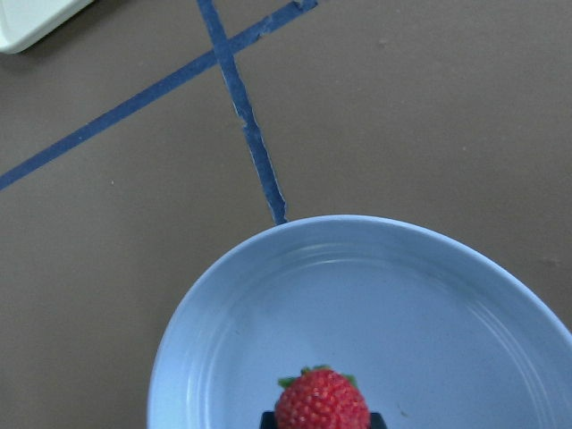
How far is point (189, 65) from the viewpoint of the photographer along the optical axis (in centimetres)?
24.3

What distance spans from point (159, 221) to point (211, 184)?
0.040m

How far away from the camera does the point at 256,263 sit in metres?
0.201

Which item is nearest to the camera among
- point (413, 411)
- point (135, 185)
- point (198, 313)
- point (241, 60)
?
point (413, 411)

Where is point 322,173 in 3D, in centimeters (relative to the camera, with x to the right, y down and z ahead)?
(1.8, -2.0, 21.1)

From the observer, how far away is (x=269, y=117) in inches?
8.80

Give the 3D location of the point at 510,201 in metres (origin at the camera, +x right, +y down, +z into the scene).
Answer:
(0.098, -0.005, 0.180)

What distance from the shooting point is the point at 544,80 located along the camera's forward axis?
179 mm

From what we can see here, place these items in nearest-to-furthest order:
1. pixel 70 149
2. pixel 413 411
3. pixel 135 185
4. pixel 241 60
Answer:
pixel 413 411 < pixel 241 60 < pixel 135 185 < pixel 70 149

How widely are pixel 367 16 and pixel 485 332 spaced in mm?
159

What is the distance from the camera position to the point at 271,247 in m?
0.196

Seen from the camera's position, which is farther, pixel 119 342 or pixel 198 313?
pixel 119 342

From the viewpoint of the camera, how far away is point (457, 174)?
189 mm

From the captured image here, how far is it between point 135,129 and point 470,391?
228 mm

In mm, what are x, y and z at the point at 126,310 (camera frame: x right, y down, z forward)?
(-97, 59, 249)

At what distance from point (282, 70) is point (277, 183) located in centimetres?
6.1

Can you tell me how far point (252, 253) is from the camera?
0.198 metres

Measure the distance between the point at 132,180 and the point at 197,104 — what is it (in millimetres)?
62

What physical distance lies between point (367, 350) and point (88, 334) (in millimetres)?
175

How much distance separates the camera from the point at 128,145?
256mm

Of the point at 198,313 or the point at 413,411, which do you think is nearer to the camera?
the point at 413,411

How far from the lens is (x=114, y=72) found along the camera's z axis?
0.262 meters

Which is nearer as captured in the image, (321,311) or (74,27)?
(321,311)
